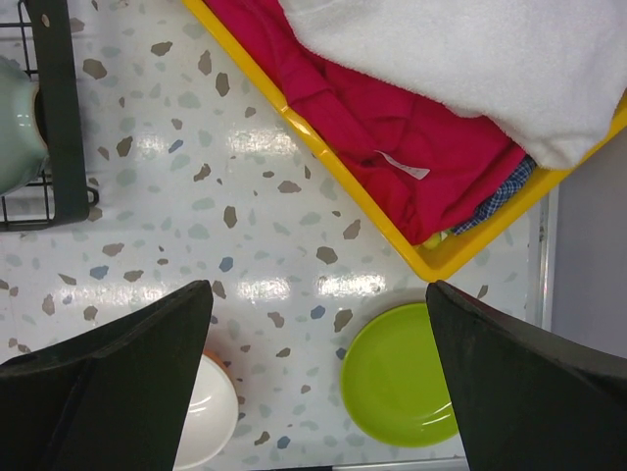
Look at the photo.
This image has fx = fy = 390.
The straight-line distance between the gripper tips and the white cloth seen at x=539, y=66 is 23 cm.
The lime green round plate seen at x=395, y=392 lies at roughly 38 cm from the camera.
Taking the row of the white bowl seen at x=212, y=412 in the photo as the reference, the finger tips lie above it.
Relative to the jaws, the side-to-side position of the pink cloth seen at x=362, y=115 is 3 cm right.
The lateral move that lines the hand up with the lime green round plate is 8 cm right.
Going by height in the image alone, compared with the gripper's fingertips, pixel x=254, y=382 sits lower.
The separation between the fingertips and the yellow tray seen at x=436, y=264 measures 20 cm.
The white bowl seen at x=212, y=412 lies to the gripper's left.
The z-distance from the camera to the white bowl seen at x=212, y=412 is 38 cm.
